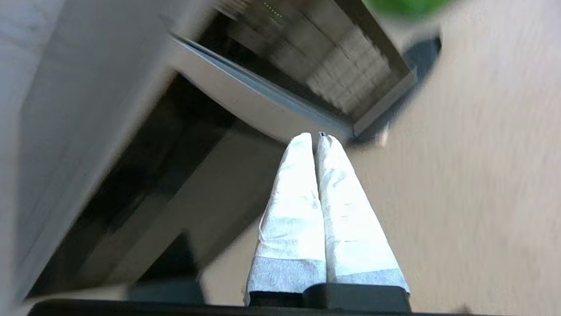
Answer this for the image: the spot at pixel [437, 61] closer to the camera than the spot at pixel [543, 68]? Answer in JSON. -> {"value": false}
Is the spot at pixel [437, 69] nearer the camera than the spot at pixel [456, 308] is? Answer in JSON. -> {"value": false}
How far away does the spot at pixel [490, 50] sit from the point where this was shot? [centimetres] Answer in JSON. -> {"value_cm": 33.4}
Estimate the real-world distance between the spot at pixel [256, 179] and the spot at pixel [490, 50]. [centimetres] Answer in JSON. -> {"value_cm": 31.7}
